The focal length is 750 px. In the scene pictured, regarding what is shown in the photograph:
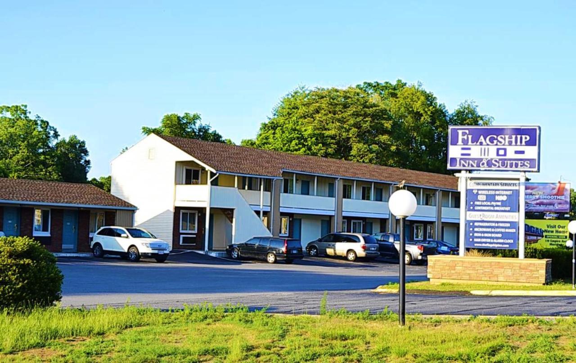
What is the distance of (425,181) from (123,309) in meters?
50.2

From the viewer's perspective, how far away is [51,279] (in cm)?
1320

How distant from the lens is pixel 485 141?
24109 millimetres

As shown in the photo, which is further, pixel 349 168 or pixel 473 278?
pixel 349 168

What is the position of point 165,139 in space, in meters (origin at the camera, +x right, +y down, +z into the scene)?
(-7.23, -2.47, 44.38)

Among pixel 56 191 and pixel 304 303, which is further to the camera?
pixel 56 191

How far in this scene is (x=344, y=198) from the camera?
5250cm

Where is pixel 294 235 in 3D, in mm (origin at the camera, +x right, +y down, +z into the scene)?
(404, 3625, 50094)

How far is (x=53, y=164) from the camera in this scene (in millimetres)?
66750

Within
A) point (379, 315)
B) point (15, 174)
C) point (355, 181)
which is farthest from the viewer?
point (15, 174)

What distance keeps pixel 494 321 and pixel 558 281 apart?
14.4 m

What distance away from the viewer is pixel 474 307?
627 inches

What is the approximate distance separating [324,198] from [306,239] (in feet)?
10.5

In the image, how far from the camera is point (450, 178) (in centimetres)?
6669

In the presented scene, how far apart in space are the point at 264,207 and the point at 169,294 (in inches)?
1048

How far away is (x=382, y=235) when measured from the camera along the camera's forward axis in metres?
46.4

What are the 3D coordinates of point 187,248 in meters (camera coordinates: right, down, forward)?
(-5.87, 3.96, 44.12)

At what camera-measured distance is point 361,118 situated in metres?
71.4

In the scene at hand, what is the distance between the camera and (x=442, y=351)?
9.66 m

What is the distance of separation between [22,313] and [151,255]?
2266 centimetres

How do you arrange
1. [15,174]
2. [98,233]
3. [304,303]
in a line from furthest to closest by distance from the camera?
[15,174] → [98,233] → [304,303]

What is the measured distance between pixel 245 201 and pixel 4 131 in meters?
30.6

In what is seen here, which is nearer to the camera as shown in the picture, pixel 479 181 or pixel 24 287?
pixel 24 287
